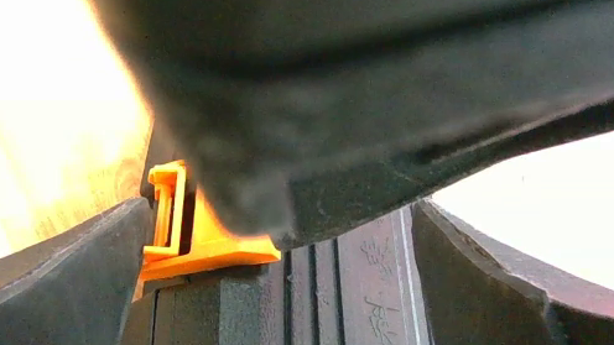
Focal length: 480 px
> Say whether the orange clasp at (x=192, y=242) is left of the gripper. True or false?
true
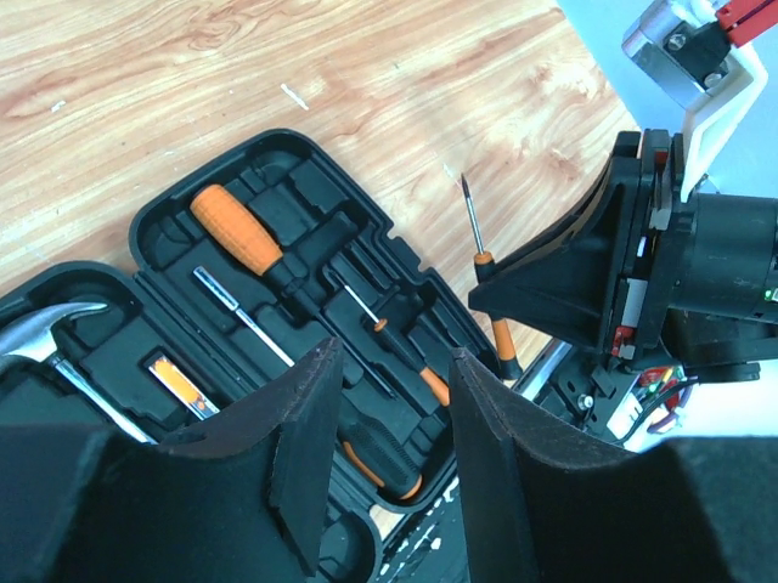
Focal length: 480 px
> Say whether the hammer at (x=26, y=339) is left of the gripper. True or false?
true
